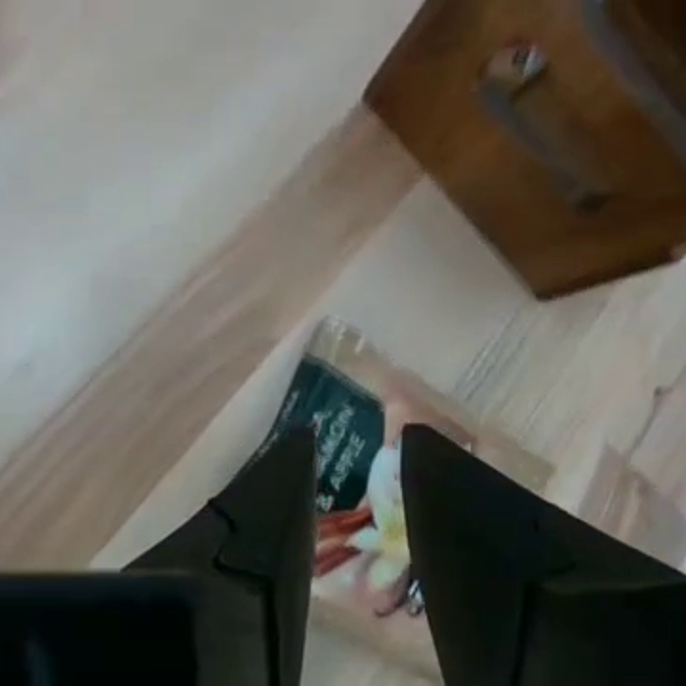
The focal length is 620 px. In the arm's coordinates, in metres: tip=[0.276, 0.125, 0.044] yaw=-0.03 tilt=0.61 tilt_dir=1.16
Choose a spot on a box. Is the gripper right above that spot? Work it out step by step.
Box: pixel (340, 423)
Going straight down, the gripper lands at: (299, 465)
Offset right in the image ≈ 0.009 m
Offset up in the image ≈ 0.009 m
Image right, in the arm's axes = (cos(yaw), sin(yaw)) = (cos(-0.03), sin(-0.03)) = (1.000, -0.030)
Image up, in the arm's axes = (-sin(yaw), cos(yaw)) = (0.030, 1.000)
Move = offset right × image right + offset up × image up = 0.009 × (1.000, -0.030) + 0.009 × (0.030, 1.000) = (0.009, 0.009) m
New position = tip + move = (0.276, 0.125) + (0.009, 0.009) = (0.285, 0.134) m
Distance to move = √(0.009² + 0.009²) = 0.013 m
Lined up (within 0.02 m)? 0.013 < 0.02, so yes
